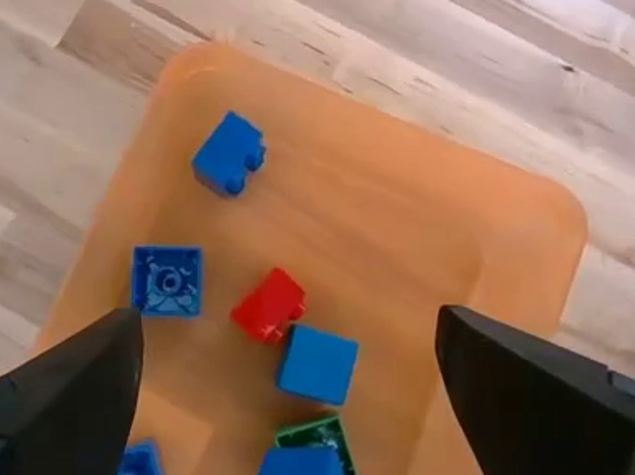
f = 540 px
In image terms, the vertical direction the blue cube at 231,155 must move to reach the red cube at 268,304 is down.
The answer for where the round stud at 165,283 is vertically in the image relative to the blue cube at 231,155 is down.
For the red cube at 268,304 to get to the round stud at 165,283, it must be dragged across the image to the left.
